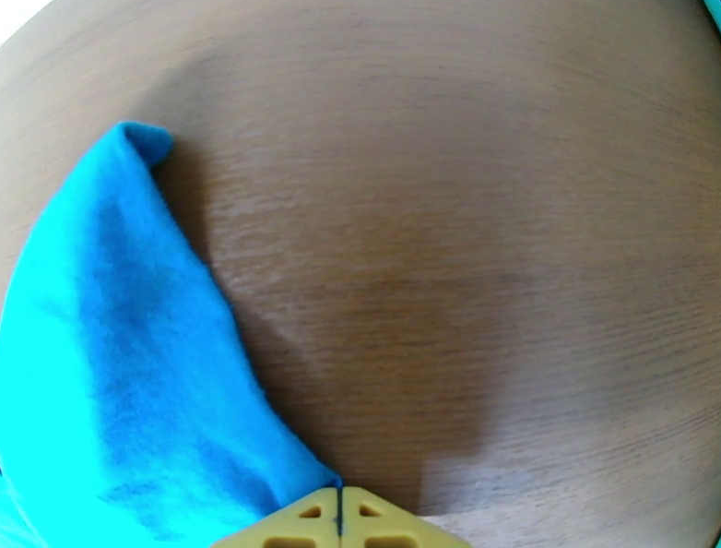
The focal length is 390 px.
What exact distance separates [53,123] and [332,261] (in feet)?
0.337

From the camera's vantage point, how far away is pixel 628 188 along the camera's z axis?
7.6cm

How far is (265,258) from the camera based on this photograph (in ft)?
0.279

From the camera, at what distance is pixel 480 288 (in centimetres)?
8.2

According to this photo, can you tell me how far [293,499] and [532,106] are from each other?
0.106m

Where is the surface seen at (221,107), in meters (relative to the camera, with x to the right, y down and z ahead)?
(-0.032, -0.040, 0.081)

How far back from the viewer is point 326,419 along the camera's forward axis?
0.088m

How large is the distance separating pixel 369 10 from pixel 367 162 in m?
0.040

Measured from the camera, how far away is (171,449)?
0.260ft

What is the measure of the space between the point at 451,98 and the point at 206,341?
7.7 cm

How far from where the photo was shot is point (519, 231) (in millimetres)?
80

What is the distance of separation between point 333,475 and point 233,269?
0.054 meters

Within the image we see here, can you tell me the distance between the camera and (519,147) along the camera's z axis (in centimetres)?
7.8

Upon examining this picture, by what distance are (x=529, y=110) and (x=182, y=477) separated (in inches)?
4.77

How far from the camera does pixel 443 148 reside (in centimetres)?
7.9

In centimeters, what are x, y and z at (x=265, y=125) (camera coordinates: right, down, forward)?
(-2.1, -3.4, 8.1)

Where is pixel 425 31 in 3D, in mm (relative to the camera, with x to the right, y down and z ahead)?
(15, -57, 76)

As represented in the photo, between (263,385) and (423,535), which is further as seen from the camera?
(263,385)

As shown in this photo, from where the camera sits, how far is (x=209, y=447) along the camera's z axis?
8.0cm

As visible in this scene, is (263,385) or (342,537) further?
(263,385)
